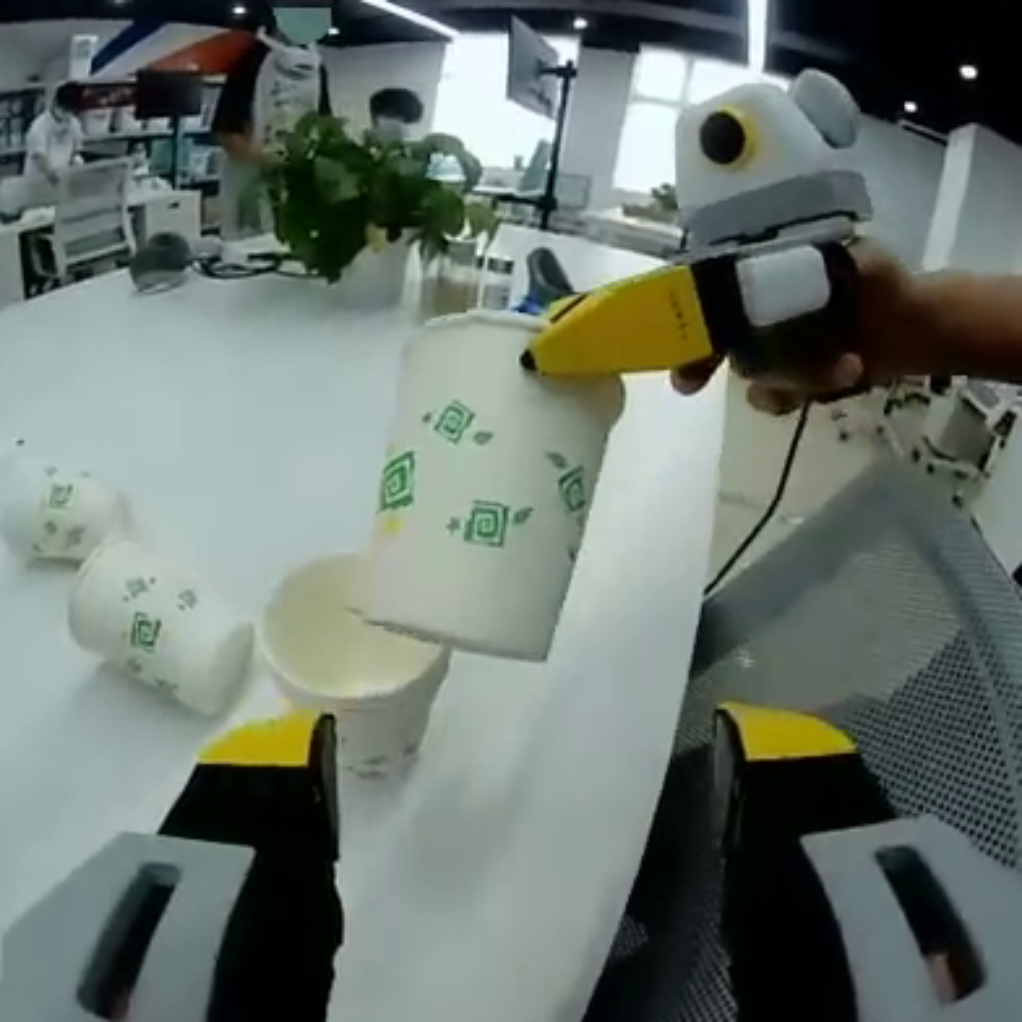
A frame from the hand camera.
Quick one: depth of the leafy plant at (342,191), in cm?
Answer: Roughly 65 cm from the viewpoint.
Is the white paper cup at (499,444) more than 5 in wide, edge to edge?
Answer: No
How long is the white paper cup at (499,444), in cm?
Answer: Roughly 9 cm at its longest.
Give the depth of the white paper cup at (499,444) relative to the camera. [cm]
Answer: Looks like 14 cm.
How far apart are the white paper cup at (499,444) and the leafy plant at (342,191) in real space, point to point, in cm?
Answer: 66 cm
